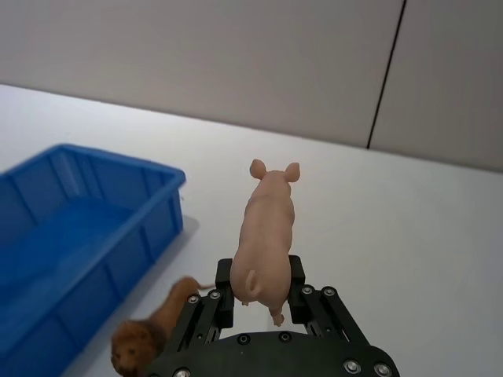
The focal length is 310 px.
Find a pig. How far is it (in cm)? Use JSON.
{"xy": [261, 274], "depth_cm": 14.8}
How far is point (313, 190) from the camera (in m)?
0.417
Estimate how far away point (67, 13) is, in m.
0.577
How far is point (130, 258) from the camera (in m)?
0.268
